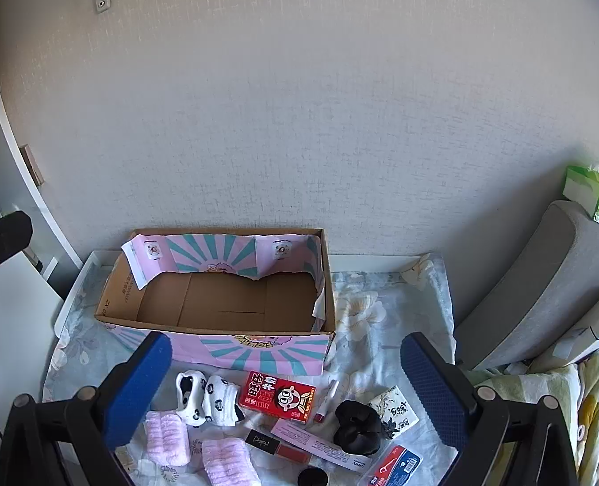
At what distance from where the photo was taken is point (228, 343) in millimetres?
295

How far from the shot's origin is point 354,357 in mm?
375

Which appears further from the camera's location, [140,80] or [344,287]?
[344,287]

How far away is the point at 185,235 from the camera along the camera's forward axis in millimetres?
399

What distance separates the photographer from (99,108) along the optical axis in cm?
25.7

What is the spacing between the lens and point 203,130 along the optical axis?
299 mm

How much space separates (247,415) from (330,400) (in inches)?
4.45

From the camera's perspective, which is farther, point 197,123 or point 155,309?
point 155,309

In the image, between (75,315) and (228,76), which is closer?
(228,76)

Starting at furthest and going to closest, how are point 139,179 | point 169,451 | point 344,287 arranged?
1. point 344,287
2. point 139,179
3. point 169,451

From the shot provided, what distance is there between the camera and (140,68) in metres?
0.232

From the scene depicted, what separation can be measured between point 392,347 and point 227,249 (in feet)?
0.984

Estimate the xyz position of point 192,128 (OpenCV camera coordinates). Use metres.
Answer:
(-0.130, -0.142, 0.295)

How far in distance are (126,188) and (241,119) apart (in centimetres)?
21.4

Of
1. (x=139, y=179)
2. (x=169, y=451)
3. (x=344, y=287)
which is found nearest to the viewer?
(x=169, y=451)

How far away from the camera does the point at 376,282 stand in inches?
18.32

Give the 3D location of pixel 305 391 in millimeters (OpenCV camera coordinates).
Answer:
(9, 189, 310)

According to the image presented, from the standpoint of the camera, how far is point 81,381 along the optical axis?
0.975 ft

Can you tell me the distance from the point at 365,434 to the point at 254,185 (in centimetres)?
35.1

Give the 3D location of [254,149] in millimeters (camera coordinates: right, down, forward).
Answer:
(-55, -117, 322)

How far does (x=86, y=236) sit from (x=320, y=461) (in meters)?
0.558

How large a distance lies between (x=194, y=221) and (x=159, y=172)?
0.315 ft

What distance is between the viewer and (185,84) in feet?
0.838
